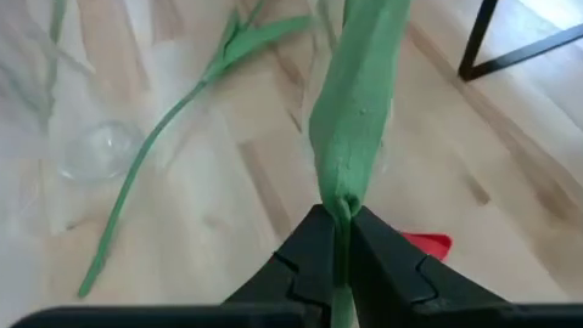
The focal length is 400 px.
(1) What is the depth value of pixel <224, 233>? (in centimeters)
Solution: The depth is 25.2 cm.
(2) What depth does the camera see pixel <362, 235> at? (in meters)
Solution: I'd say 0.085 m.
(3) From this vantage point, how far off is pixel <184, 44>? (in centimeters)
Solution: I'd estimate 33.8 cm.
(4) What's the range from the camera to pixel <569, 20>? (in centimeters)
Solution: 31.8 cm or so.
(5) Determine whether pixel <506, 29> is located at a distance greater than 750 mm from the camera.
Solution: no
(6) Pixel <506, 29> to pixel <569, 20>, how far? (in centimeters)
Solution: The distance is about 5.6 cm.
